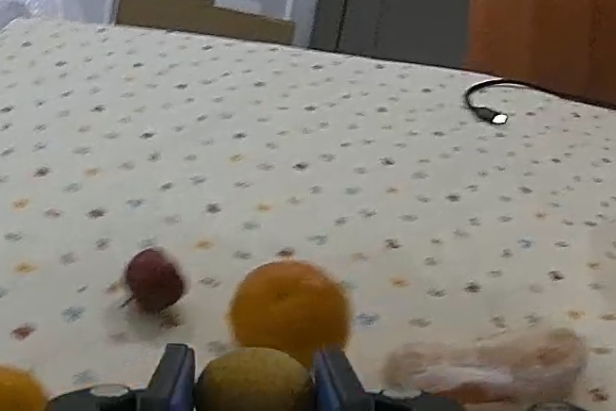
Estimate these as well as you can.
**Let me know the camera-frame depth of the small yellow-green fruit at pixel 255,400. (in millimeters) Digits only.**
131

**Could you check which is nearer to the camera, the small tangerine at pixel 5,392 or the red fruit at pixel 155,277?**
small tangerine

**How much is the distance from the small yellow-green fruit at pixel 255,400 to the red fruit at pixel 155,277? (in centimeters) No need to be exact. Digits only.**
13

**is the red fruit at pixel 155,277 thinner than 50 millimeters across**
yes

